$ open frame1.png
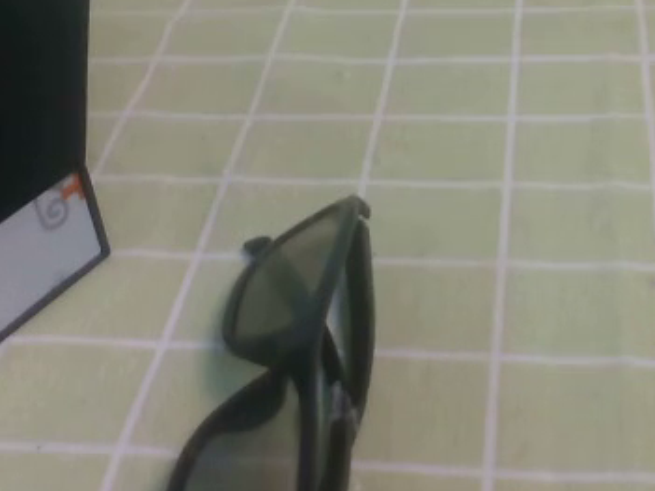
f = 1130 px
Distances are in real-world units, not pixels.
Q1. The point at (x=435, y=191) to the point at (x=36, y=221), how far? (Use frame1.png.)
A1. About 0.135 m.

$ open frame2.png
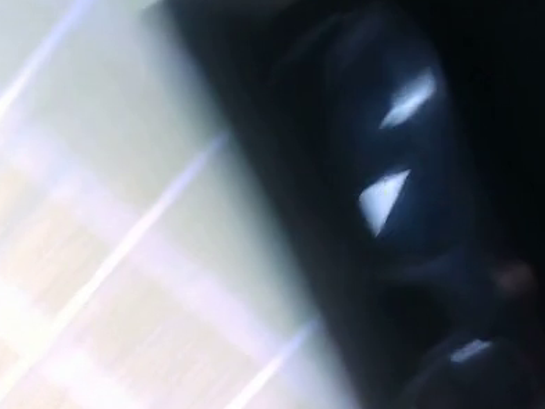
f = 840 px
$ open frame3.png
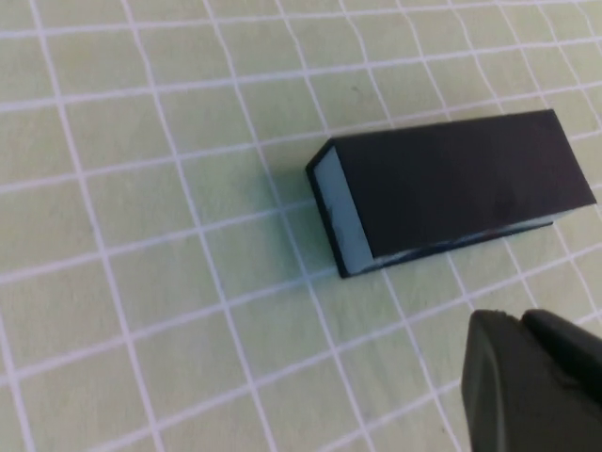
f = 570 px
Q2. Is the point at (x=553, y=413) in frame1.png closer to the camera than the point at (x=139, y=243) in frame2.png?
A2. No.

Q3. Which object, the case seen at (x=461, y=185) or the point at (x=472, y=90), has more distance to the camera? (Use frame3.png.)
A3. The point at (x=472, y=90).

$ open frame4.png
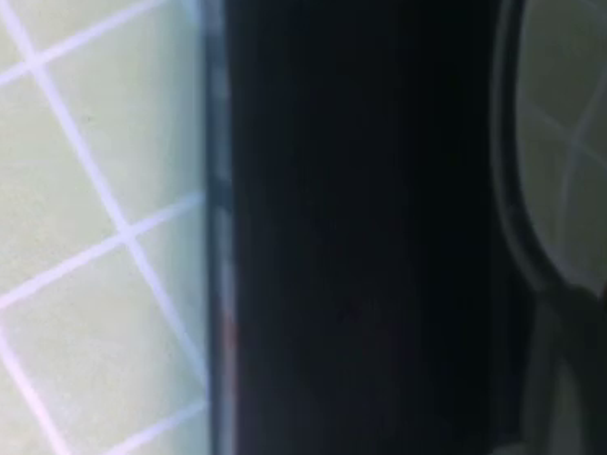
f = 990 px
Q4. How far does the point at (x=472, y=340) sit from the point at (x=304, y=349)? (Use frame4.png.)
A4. About 0.040 m.

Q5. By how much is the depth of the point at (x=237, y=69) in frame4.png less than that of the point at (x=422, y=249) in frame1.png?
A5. 0.149 m.

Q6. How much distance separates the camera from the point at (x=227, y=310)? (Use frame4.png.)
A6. About 0.234 m.

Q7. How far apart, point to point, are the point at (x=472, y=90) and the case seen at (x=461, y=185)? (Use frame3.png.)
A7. About 0.112 m.

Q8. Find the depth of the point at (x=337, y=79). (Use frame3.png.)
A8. About 0.365 m.

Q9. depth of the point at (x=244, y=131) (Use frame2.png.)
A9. About 0.208 m.

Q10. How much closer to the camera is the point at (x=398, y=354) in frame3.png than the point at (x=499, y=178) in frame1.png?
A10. 0.084 m.

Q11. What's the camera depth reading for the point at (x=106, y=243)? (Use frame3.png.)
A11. About 0.287 m.

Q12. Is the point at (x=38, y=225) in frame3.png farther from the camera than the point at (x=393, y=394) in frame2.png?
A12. Yes.

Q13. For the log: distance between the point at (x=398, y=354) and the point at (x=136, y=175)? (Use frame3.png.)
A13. About 0.173 m.

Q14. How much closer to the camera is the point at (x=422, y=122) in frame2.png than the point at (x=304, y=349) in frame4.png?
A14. 0.033 m.

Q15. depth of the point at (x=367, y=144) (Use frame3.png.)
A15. About 0.309 m.

